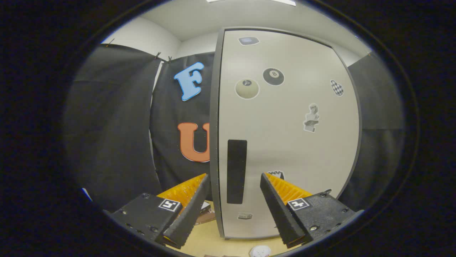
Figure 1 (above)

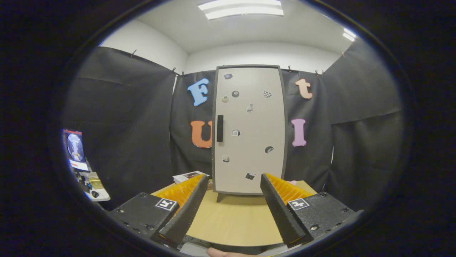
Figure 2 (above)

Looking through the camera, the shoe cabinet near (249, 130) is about 53 cm away.
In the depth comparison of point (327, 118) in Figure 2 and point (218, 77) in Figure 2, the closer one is point (218, 77) in Figure 2.
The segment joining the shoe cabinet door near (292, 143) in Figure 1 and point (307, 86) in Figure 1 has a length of 16 cm.
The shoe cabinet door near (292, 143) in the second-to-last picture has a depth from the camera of 22 cm.
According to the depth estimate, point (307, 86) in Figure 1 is 21 cm from the camera.
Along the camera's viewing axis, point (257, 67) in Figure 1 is 23 cm out.
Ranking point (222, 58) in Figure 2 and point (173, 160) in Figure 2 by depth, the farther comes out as point (222, 58) in Figure 2.
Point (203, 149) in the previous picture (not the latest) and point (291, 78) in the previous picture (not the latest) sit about 80 cm from each other.
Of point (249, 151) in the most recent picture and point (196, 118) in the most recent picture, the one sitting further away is point (196, 118) in the most recent picture.
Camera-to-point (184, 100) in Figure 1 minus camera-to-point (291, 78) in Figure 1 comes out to 65 cm.
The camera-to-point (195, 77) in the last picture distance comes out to 119 cm.
